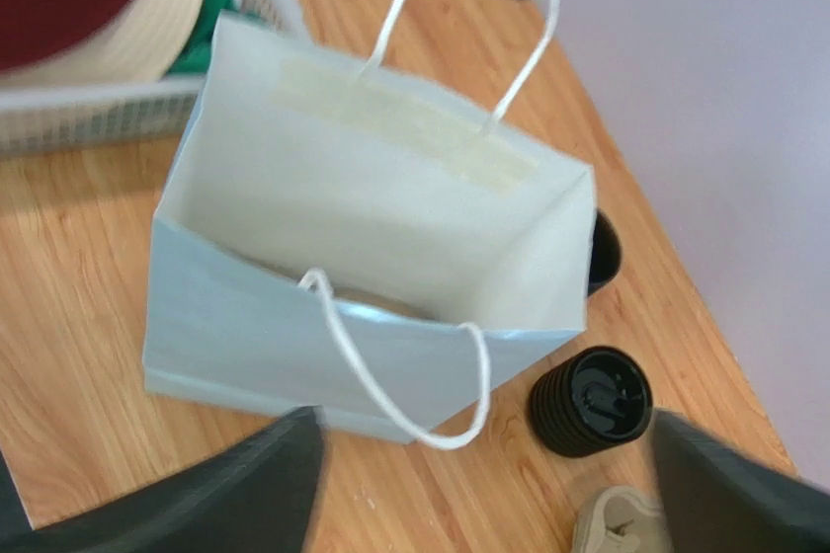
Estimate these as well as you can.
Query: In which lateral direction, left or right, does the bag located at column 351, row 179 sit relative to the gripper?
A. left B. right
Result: A
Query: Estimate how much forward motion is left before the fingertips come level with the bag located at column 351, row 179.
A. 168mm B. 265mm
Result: B
